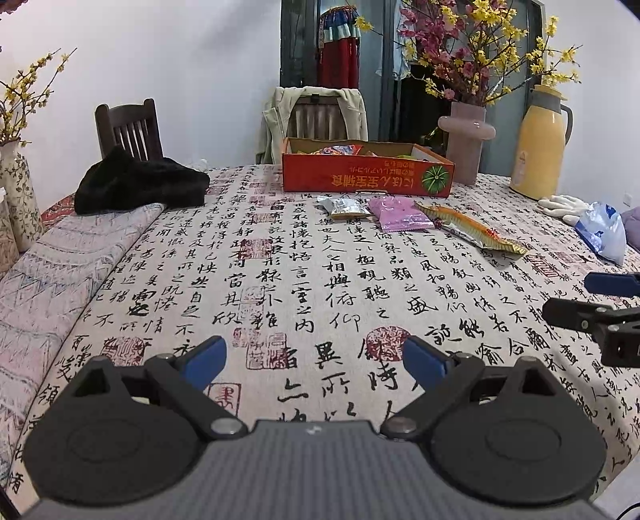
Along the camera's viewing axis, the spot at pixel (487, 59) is 0.48 m out.
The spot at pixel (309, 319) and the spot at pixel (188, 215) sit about 0.28 m from each other.
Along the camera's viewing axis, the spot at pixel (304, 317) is 0.24 m out.
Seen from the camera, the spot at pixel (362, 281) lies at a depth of 0.29 m.
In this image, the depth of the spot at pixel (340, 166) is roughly 0.49 m.
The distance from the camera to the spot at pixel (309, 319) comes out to 0.24 m.
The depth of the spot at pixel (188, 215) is 0.42 m.
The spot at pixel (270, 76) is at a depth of 1.62 m.
